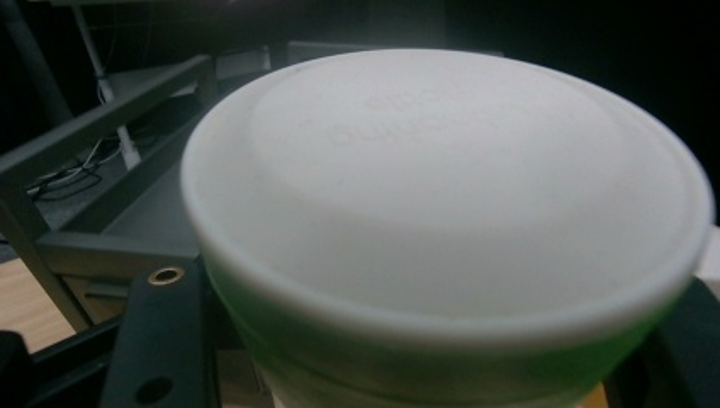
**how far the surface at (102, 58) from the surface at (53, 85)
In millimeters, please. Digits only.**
273

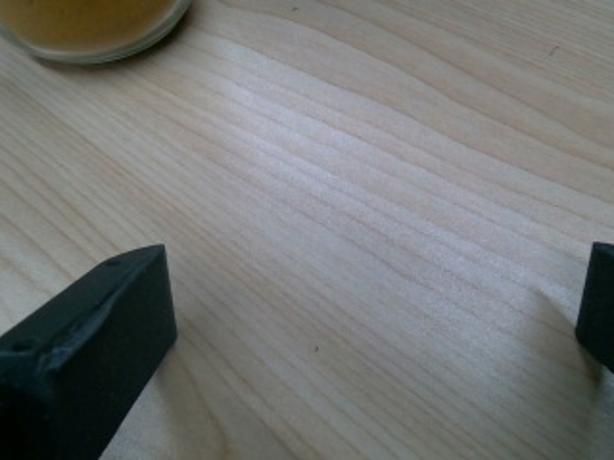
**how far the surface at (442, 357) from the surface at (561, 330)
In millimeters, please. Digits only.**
37

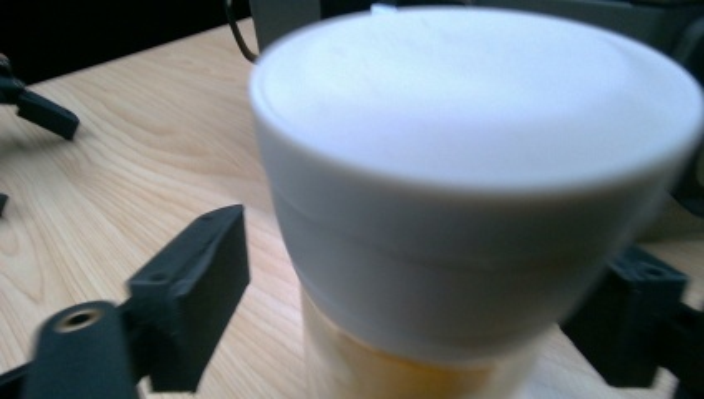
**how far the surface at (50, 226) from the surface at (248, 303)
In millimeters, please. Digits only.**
151

